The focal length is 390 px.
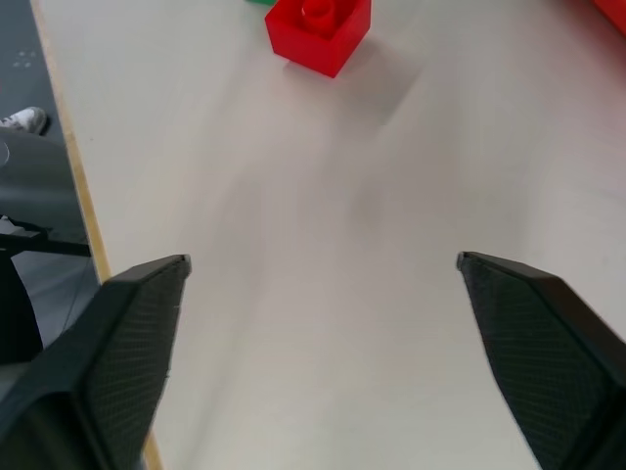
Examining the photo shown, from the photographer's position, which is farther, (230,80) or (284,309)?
(230,80)

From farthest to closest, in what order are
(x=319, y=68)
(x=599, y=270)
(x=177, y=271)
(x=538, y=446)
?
(x=319, y=68) → (x=599, y=270) → (x=177, y=271) → (x=538, y=446)

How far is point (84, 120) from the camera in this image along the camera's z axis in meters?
0.200

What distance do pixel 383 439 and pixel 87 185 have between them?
17.2 centimetres

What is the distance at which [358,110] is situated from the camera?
175 millimetres

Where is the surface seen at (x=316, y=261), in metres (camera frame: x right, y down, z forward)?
(0.004, 0.011, 0.156)

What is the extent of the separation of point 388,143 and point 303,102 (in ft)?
0.149

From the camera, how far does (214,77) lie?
0.196 m

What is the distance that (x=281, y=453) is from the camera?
0.136 metres

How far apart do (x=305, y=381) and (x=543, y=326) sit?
9.3 centimetres

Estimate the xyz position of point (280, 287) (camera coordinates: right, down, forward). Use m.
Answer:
(-0.011, 0.021, 0.154)

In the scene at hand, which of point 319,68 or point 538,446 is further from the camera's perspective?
point 319,68

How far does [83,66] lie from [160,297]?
0.633 feet

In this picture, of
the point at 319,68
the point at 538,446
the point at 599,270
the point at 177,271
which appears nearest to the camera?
the point at 538,446

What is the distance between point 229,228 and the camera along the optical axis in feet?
0.547

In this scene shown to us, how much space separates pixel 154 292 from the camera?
0.260 feet

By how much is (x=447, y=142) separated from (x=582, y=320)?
11.4 cm

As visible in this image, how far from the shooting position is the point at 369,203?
16.1 centimetres

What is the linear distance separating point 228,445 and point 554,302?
0.120 meters

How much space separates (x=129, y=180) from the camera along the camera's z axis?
0.604 feet

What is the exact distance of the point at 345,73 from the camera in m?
0.182

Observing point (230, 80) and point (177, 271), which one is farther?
point (230, 80)

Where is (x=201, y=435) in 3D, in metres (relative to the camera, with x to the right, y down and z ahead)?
(-0.039, 0.073, 0.139)
